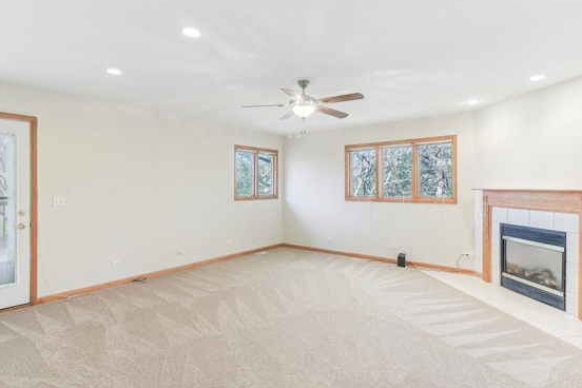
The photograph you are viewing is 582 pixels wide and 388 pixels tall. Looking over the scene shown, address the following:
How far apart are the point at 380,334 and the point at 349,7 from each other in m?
2.82

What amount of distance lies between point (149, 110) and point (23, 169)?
186 cm

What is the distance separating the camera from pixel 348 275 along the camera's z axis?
208 inches

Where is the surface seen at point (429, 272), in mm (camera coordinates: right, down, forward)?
(2305, 1311, 5492)

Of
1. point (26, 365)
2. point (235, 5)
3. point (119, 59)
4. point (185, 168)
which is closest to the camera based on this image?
point (235, 5)

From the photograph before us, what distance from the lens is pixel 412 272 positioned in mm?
5480

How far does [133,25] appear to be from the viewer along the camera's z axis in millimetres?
2324

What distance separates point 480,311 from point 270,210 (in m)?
4.53

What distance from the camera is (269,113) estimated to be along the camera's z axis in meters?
5.16

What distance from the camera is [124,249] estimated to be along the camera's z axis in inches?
184

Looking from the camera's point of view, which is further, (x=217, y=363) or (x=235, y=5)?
(x=217, y=363)

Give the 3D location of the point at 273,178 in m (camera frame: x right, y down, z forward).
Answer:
(-0.42, -0.36, 7.51)

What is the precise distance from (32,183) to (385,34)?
422 cm

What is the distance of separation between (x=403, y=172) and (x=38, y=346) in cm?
574

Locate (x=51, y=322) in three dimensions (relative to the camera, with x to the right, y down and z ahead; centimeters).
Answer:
(-254, 135, 330)

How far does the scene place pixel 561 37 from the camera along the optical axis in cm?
268

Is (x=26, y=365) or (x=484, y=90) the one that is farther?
(x=484, y=90)

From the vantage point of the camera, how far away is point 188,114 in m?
5.28

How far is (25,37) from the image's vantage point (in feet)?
8.12

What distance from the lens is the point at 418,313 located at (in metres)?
3.72

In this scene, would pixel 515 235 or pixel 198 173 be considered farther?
pixel 198 173

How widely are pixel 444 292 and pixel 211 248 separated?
12.8ft

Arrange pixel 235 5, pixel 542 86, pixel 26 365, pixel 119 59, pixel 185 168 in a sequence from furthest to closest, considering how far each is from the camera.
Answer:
1. pixel 185 168
2. pixel 542 86
3. pixel 119 59
4. pixel 26 365
5. pixel 235 5
